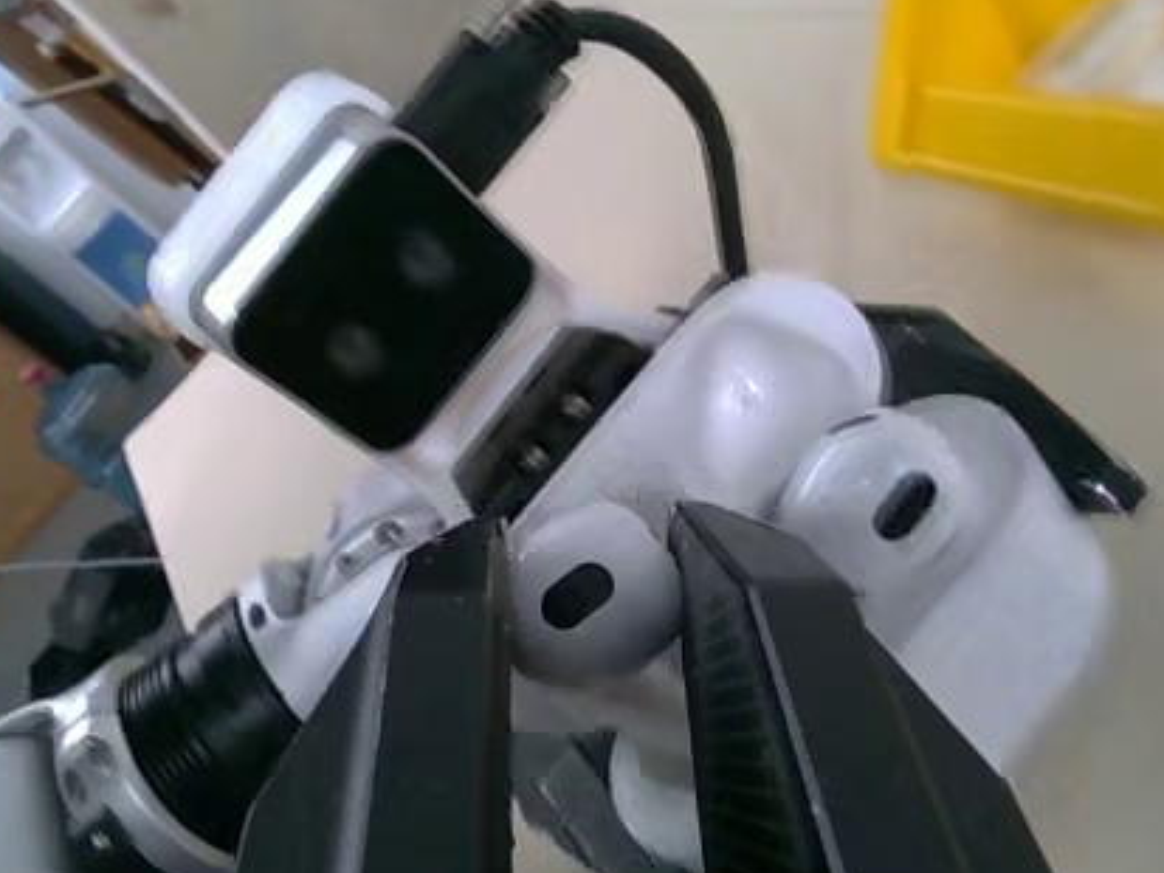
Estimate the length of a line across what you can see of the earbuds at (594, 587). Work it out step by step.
Physical size: about 1.6 cm
Endpoints: (590, 505), (600, 677)
Size in pixels = sqrt((600 - 590)^2 + (677 - 505)^2) = 172 px
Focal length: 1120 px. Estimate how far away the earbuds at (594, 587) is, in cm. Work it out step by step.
Depth = focal length * physical size / size in pixels = 1120 * 1.6 / 172 = 10.4 cm
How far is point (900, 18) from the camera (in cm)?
34.2
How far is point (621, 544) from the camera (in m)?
0.10
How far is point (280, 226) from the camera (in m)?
0.17
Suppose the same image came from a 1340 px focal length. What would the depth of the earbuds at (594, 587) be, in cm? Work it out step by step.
Depth = focal length * physical size / size in pixels = 1340 * 1.6 / 172 = 12.5 cm
